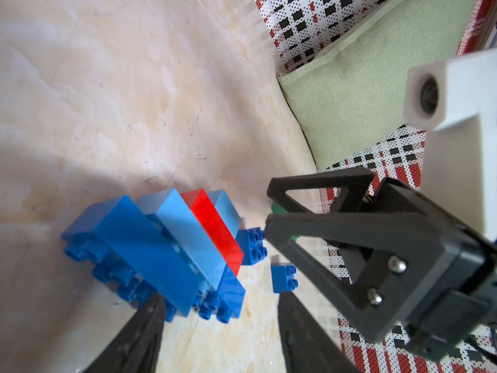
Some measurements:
In the gripper's own coordinates, how far up or down is the blue block at x=164, y=207 from its approach axis? Move 0.030 m up.
L/R offset to the blue block at x=164, y=207 from the tips? It comes to 0.028 m left.
which direction should the robot hand go, and how much, to face the long blue brick at x=218, y=196 straight on The offset is 0.001 m left and 0.012 m up.
remaining gripper advance to the long blue brick at x=218, y=196? 0.070 m from the fingertips.
